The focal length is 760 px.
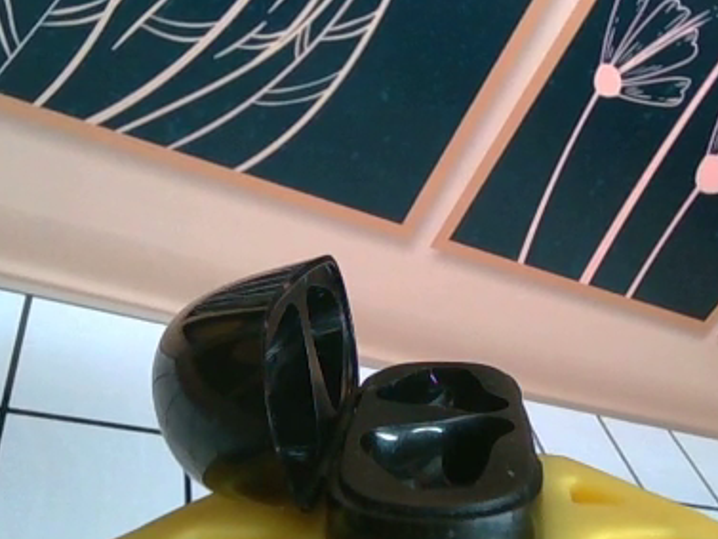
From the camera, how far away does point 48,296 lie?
1.689 feet

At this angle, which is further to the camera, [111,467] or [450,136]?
[450,136]

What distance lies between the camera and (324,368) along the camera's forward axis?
0.093 metres

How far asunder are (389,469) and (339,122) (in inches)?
17.85

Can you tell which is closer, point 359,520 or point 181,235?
point 359,520

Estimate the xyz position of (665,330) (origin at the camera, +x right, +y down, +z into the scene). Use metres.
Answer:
(0.298, 0.060, 0.713)

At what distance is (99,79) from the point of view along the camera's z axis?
0.467 meters

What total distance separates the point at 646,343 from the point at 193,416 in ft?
2.344

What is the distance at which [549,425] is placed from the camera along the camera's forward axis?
2.128 ft

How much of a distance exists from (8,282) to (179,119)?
158 millimetres

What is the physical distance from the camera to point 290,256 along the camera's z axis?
0.569 m

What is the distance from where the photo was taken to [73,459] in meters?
0.421

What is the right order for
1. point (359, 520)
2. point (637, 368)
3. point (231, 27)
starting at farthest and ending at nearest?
point (637, 368) → point (231, 27) → point (359, 520)

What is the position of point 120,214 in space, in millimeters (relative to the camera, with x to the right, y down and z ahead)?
(-160, -38, 523)

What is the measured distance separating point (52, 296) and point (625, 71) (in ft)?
1.416

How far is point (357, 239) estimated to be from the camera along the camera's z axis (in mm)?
573

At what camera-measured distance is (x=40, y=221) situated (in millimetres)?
514

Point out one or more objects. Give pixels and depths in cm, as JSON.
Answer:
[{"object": "black charging case", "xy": [437, 513], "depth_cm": 6.3}]
